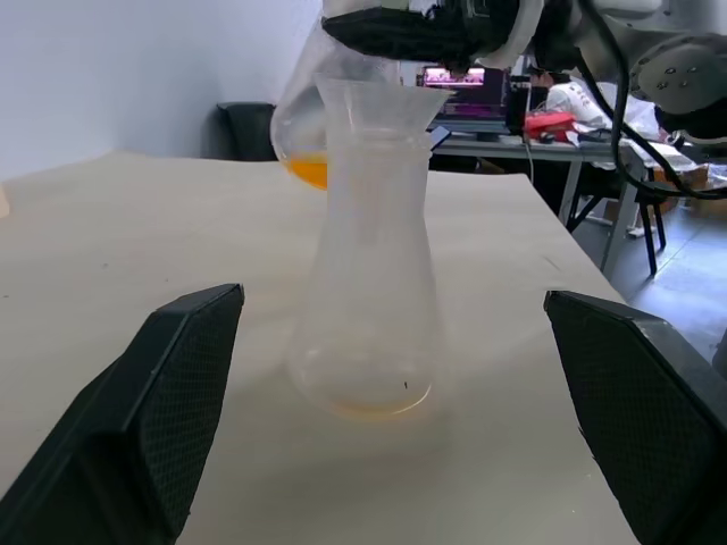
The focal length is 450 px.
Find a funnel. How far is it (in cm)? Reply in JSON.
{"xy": [359, 107], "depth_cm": 16.3}
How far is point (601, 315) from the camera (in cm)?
8.0
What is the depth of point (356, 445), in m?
0.191
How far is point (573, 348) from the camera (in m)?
0.091
